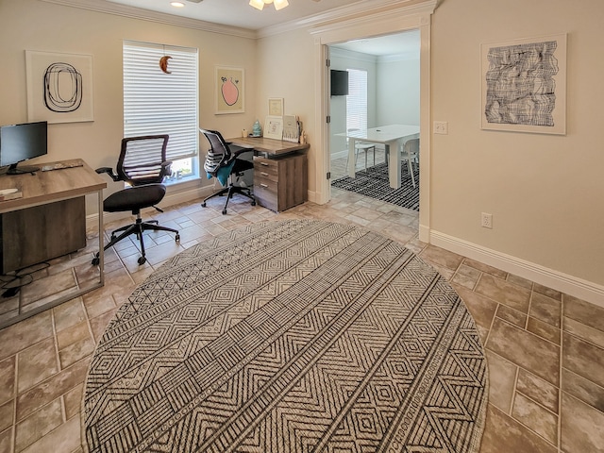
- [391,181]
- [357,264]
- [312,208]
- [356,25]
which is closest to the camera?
[357,264]

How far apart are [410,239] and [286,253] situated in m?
1.37

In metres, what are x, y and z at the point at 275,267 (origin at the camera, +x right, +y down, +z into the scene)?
(-0.24, 0.36, 2.91)

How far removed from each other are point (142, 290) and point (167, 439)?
1.41 metres

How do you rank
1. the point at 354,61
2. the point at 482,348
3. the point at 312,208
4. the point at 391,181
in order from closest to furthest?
1. the point at 482,348
2. the point at 312,208
3. the point at 391,181
4. the point at 354,61

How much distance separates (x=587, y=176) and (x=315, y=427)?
8.16ft

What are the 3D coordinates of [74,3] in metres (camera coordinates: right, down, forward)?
(-2.30, -2.25, 3.32)

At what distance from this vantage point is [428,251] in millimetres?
3264

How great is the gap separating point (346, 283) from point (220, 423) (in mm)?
1444

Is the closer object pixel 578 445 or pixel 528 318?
pixel 578 445

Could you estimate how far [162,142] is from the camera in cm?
360

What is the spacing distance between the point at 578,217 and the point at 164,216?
4.22 meters

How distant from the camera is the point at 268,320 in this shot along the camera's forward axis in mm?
2207

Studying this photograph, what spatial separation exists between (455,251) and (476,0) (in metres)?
2.16

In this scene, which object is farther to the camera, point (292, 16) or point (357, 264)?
point (292, 16)

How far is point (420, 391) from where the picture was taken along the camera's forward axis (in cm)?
166

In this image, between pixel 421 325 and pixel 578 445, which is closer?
pixel 578 445

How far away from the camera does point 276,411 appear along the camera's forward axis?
1544 millimetres

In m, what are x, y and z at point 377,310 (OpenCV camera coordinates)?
(0.53, 0.59, 2.31)

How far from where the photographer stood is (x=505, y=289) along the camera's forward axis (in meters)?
2.58

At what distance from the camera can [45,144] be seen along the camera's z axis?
3.18 m

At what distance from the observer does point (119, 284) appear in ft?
8.79

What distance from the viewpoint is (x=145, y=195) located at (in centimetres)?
320
